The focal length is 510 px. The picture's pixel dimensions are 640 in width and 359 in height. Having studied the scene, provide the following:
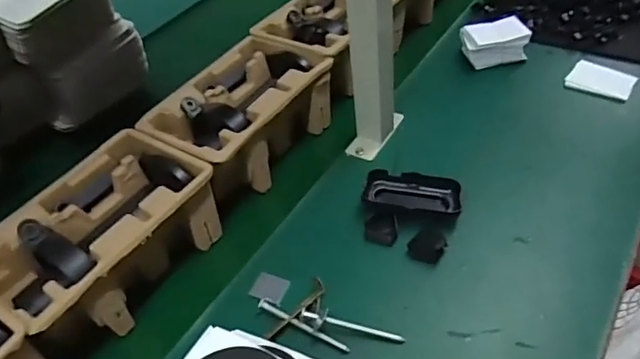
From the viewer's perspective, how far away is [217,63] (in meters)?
0.673

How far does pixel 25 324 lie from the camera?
41.8cm

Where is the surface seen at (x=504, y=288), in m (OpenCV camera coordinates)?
(0.184, 0.109, 0.507)

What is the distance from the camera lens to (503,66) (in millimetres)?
765

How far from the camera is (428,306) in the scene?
504 mm

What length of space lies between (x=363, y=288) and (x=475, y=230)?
0.142m

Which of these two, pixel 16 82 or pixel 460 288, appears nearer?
pixel 460 288

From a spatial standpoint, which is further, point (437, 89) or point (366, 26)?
point (437, 89)

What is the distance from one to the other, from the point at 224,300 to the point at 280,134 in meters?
0.244

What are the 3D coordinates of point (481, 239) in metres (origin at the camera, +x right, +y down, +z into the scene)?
(0.176, 0.065, 0.553)

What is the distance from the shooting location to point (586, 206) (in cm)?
55.9

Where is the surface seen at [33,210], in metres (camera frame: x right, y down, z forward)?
(-0.290, 0.032, 0.516)

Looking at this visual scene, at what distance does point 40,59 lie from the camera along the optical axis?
0.680 m

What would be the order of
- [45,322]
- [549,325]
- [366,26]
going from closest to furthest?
[45,322] < [549,325] < [366,26]

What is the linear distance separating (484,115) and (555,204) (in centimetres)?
17.7

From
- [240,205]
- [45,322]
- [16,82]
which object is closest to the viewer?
[45,322]

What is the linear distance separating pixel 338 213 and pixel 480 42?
33.7 centimetres

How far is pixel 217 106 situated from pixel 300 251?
0.209 m

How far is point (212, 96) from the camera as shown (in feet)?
2.074

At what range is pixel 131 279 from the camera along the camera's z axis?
0.541m

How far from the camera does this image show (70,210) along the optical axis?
520 millimetres

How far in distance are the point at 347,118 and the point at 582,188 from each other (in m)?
0.305

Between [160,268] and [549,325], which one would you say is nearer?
[549,325]
